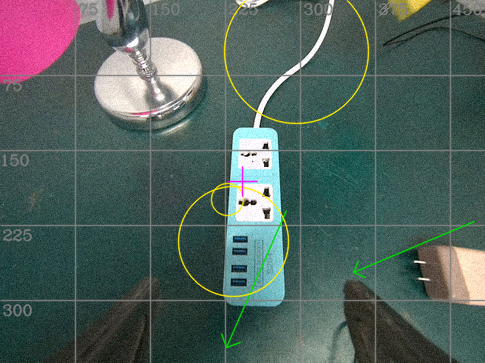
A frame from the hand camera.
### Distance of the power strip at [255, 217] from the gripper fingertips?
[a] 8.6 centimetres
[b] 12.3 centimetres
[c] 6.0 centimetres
a

